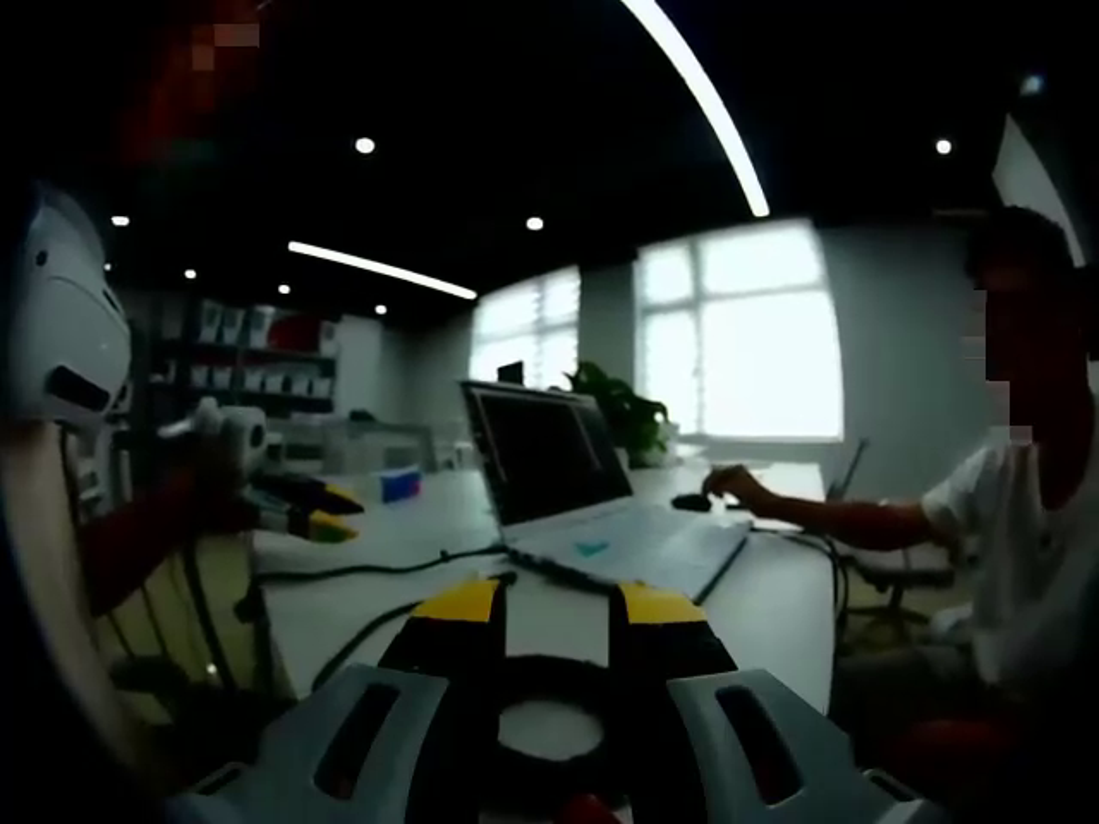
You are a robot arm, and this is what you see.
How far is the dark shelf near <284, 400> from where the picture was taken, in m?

About 3.627 meters

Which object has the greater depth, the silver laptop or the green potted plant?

The green potted plant

